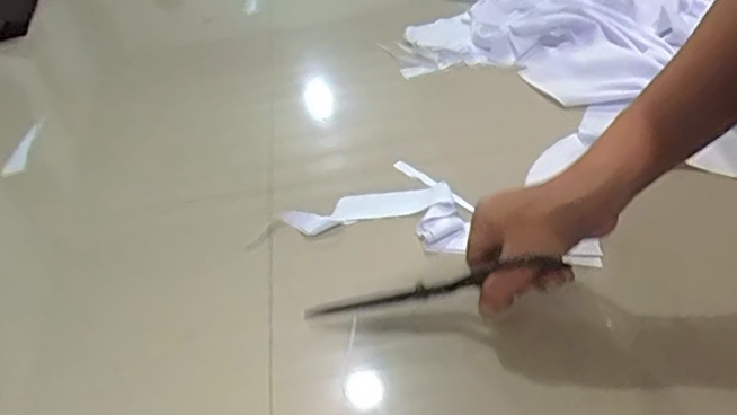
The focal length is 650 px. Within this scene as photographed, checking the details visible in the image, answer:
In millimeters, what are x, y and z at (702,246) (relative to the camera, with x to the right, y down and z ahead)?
(336, 39, 652)

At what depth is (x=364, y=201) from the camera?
676 millimetres

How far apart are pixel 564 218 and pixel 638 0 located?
0.484m

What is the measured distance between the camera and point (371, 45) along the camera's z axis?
1.534 m

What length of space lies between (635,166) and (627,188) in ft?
0.060

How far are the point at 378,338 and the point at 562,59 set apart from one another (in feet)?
1.637

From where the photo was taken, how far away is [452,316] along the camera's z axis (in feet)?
1.855

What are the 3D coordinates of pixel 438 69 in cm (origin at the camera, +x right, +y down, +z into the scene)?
(9.6, -18.7, 87.9)

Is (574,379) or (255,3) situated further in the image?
(255,3)

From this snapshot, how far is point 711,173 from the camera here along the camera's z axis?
647 mm

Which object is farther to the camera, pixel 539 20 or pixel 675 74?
pixel 539 20

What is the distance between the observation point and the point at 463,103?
2.919 feet

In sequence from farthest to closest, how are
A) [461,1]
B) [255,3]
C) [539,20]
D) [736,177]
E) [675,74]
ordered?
[255,3] > [461,1] > [539,20] > [736,177] > [675,74]

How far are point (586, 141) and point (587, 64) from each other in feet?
0.657

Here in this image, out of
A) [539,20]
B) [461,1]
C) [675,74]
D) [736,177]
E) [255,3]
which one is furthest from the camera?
[255,3]

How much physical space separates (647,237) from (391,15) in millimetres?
930

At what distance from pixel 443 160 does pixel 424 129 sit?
0.194 ft

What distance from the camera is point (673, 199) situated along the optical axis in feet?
2.135

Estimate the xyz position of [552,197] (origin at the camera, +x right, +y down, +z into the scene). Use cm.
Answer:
(13.9, -0.7, 48.8)

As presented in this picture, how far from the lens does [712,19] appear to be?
46.3 centimetres

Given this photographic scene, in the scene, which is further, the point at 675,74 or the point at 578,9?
the point at 578,9

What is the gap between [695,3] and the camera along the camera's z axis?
2.682 feet

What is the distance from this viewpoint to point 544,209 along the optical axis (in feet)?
1.598
